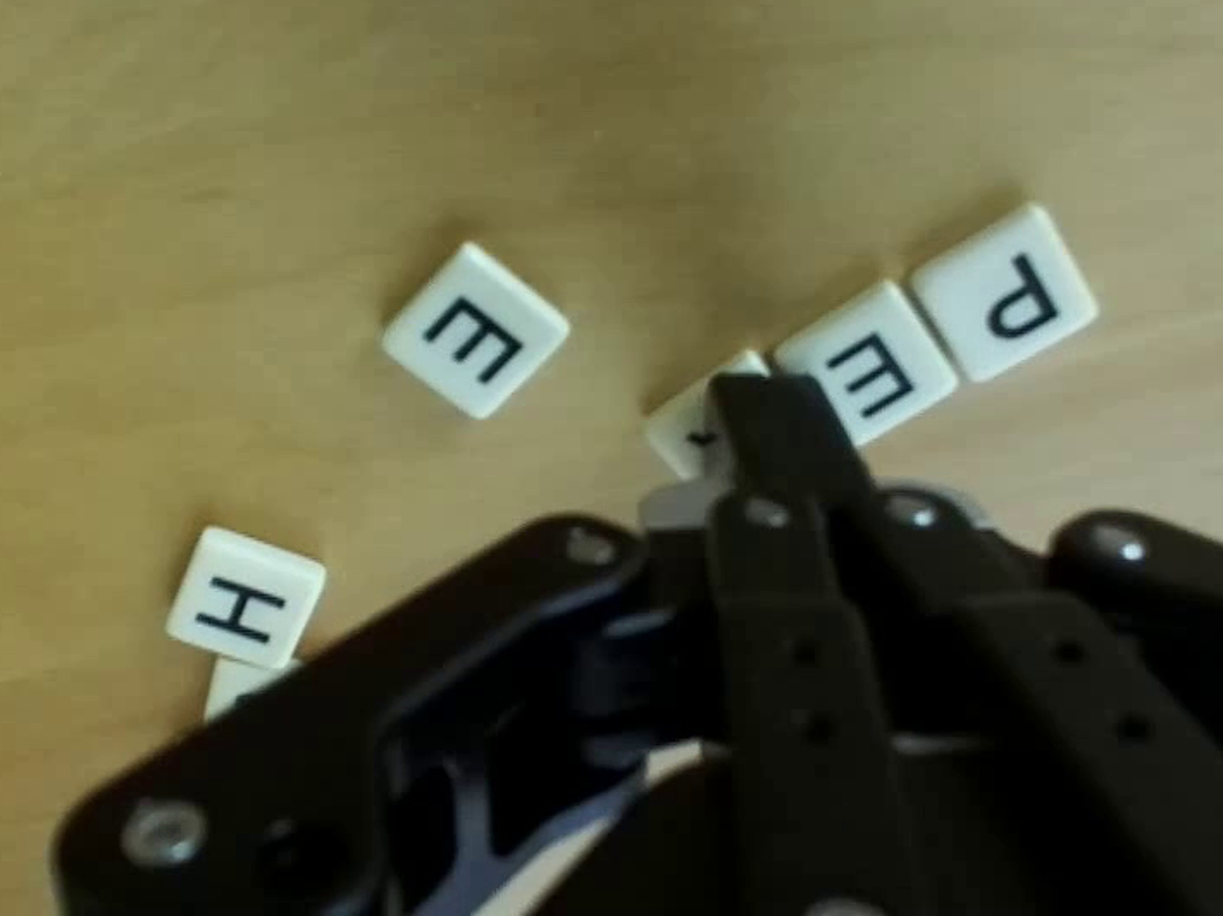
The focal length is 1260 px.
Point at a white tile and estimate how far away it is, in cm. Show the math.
Position in the image: (1001, 290)
Endpoints: (939, 333), (1072, 257)
Size in pixels = √((1072 − 939)² + (333 − 257)²) = 153 px
True size ≈ 1.9 cm
Distance from the camera = focal length × true size ÷ size in pixels = 1260 × 1.9 ÷ 153 = 15.6 cm
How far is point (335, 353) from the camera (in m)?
0.172
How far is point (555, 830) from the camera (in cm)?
11.6
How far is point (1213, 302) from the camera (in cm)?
17.2
